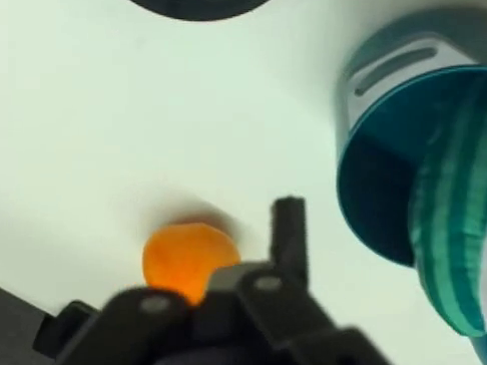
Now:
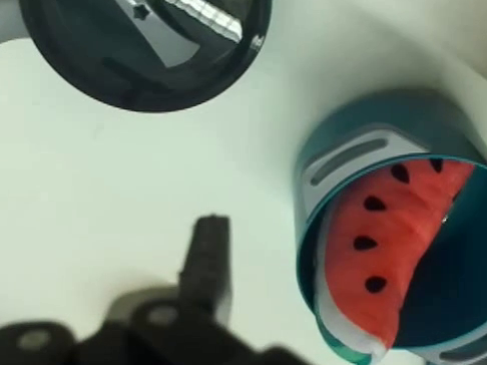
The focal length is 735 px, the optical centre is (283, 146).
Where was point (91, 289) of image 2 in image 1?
[129, 209]
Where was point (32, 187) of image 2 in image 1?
[74, 98]
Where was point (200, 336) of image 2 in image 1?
on the gripper
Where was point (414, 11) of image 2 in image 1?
out of view
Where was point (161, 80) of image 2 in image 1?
out of view
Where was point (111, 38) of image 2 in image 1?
out of view
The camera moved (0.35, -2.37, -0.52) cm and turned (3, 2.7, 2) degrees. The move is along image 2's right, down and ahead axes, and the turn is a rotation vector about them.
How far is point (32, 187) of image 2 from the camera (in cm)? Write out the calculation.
Same point in image 1: (74, 98)
Lens distortion: small
Corrected for the turn = (74, 98) rotated by (-3, -2.7, -2) degrees = (36, 144)
Disparity in y = 144 − 187 = -43 px
Pixels from centre = 144 − 146 = -2 px
Depth = (focal length × move down − pixels from centre × move ahead) / disparity = (735 × (-2.37) − (-2) × (-0.52)) / (-43) = (-1741.95 − 1.04) / (-43) = -1742.99 / (-43) = 40.5 cm
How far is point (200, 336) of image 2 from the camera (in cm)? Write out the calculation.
Same point in image 1: it moves with the camera, so can't triangulate
Estimated depth ≈ 11.1 cm
